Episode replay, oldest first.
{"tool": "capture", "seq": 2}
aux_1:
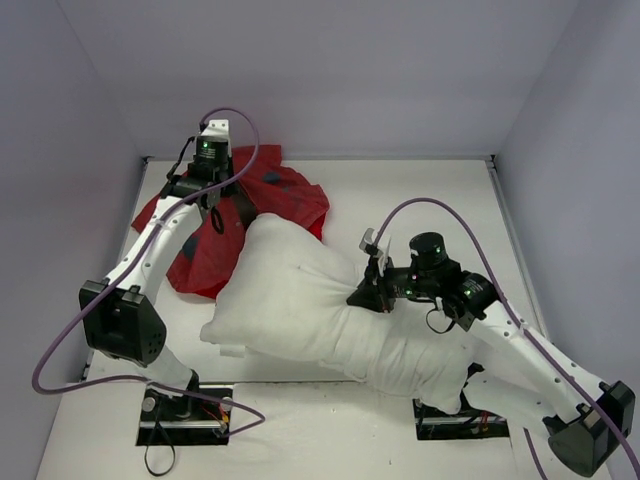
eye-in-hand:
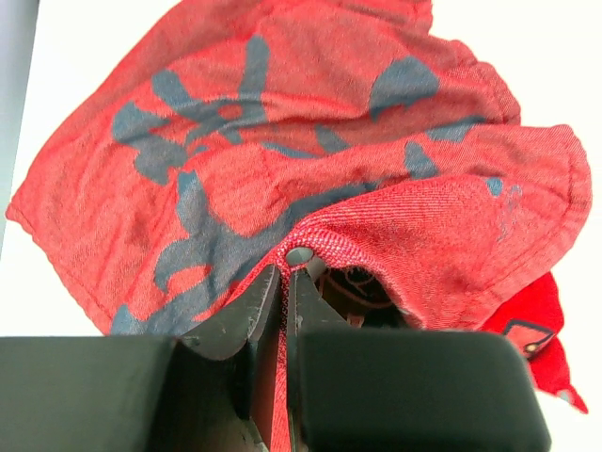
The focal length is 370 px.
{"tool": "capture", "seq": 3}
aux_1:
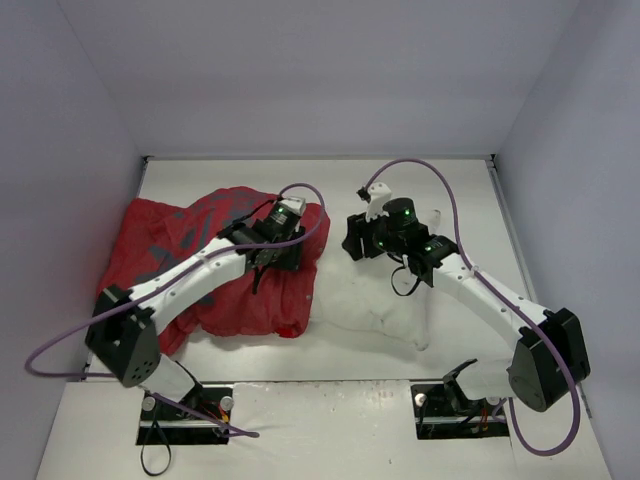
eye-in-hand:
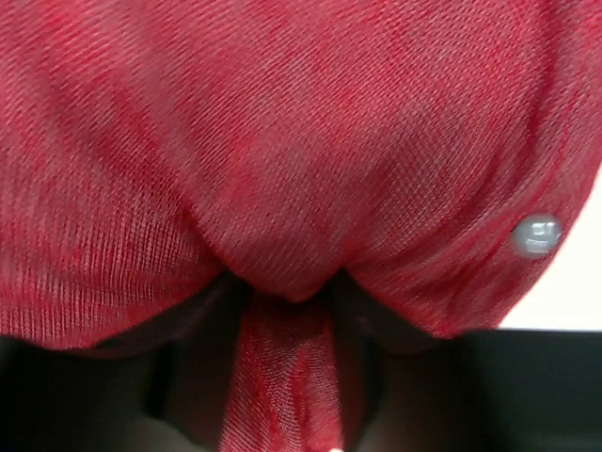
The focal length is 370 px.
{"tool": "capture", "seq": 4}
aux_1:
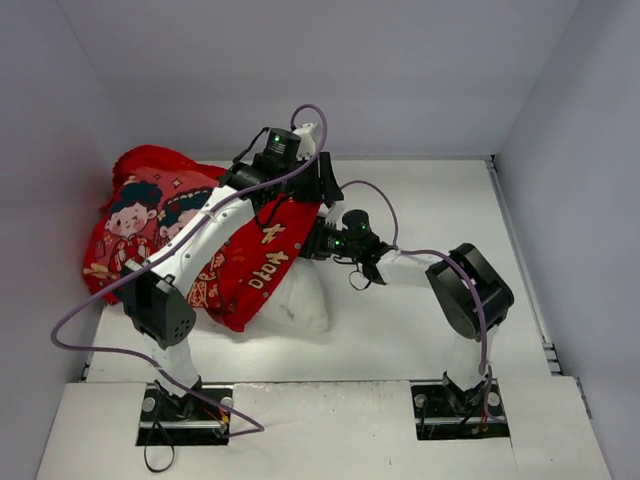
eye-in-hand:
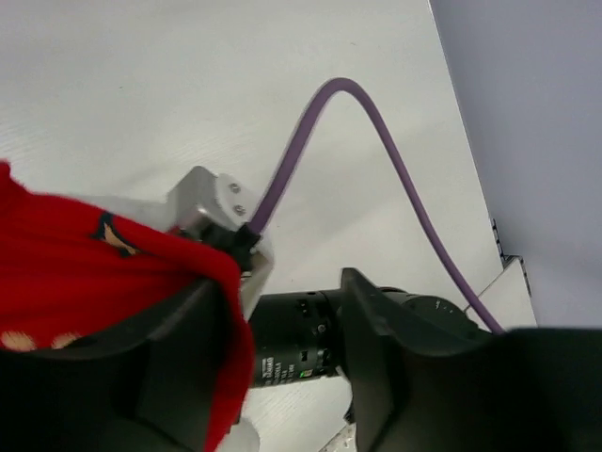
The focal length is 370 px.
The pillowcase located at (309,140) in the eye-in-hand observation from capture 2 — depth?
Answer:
15.1in
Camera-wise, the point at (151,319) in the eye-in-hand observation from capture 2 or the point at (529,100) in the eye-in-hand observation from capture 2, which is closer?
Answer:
the point at (151,319) in the eye-in-hand observation from capture 2
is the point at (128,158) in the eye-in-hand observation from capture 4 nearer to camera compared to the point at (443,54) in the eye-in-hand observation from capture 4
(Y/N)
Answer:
Y
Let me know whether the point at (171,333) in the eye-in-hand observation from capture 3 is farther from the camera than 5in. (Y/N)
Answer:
N
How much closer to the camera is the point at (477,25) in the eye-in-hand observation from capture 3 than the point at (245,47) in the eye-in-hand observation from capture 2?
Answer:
8.9in
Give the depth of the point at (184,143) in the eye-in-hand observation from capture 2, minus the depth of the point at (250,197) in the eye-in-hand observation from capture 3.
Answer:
9.0in
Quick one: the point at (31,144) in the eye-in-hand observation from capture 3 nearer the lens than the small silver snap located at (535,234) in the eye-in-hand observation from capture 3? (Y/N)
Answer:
Y
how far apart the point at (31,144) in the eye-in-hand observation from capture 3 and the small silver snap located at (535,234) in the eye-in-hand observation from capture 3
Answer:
8.7in
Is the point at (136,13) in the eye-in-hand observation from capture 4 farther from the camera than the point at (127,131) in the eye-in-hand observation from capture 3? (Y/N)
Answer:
Y
